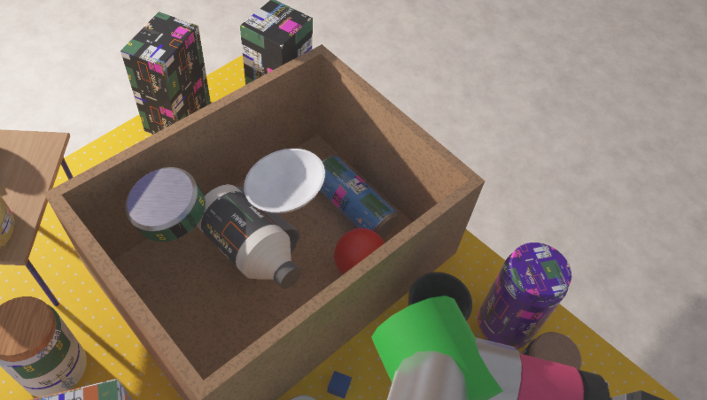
How far from the camera would you say the can @ <166, 204> is? (Unit: inches) Return JSON. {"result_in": 27.9}
i need the depth for the block @ <338, 384>
(Unit: inches) Return JSON. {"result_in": 29.6}
Measure how far the block @ <338, 384> and the jar @ <524, 295> are from each other. (Unit: inches) Return JSON. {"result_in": 9.5}
Give me the depth of the jar @ <524, 295>. (Unit: inches) Return JSON. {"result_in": 27.5}
What's the straight distance from point <176, 265> over to the can @ <166, 204>? (Unit: inches) Return JSON. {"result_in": 6.2}
i need the depth for point <104, 121>
(Unit: inches) Return JSON. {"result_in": 69.7}
Please tell me the depth of point <10, 344> as seen from the camera. (Unit: inches) Return JSON. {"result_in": 25.2}
Tell me the distance from the viewpoint to point <207, 174>. (Unit: inches) Return JSON. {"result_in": 33.9}
